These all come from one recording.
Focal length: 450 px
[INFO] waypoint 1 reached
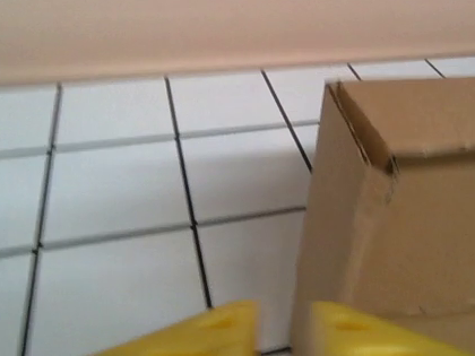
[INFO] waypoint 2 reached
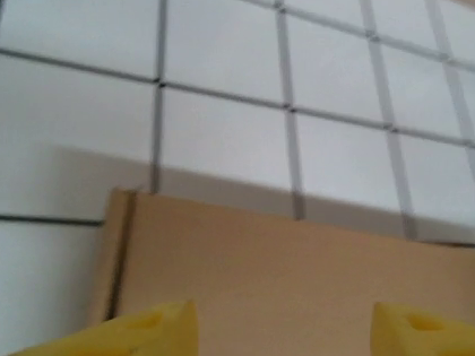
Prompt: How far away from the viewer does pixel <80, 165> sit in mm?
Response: 264 millimetres

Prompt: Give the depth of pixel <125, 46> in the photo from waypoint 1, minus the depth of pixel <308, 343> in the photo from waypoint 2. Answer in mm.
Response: 202 millimetres

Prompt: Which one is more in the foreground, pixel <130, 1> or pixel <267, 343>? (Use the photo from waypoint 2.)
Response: pixel <267, 343>

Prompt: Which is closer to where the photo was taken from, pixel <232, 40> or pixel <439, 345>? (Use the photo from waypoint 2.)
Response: pixel <439, 345>

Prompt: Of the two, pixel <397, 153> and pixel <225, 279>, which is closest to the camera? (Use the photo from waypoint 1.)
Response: pixel <397, 153>

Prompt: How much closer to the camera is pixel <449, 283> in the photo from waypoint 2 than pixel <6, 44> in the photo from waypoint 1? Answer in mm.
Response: 153 millimetres

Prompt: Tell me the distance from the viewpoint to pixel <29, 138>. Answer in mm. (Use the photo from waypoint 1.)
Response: 379 millimetres

